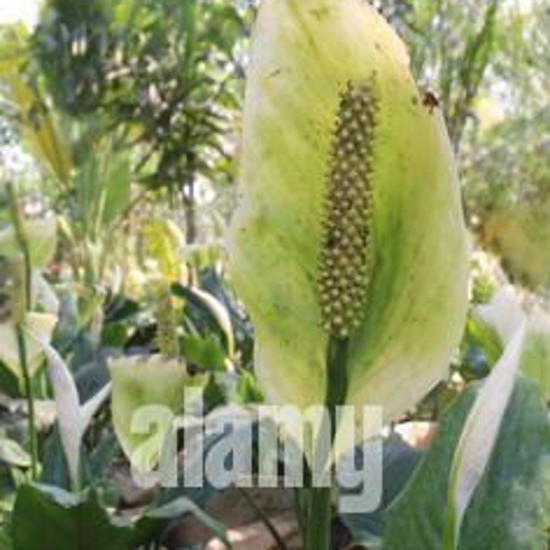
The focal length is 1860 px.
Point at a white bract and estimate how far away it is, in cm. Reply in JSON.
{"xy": [485, 425], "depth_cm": 91.6}
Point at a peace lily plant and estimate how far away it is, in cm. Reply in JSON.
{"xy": [341, 250], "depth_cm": 90.5}
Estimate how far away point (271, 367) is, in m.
0.948
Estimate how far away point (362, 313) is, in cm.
93.6
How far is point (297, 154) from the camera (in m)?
0.921
